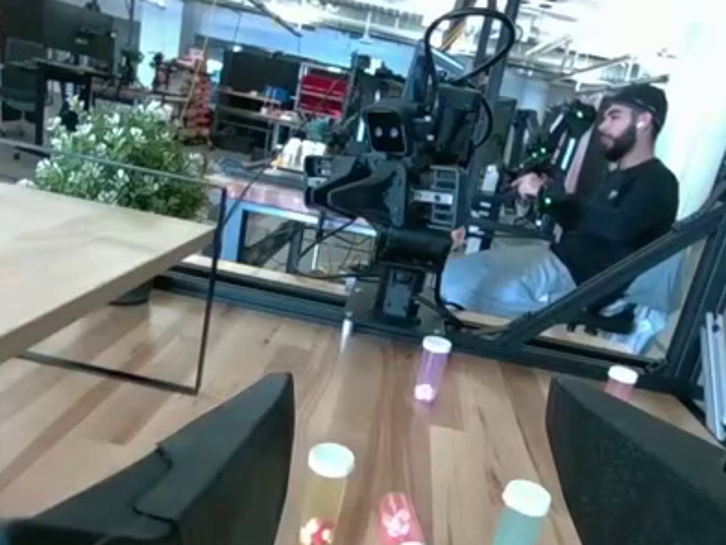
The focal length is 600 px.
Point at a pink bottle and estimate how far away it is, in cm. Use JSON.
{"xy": [435, 357], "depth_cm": 57.3}
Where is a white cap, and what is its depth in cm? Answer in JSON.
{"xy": [331, 459], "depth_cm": 35.0}
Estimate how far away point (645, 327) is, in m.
2.125
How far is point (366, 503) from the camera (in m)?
0.415
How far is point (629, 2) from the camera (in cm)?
377.3
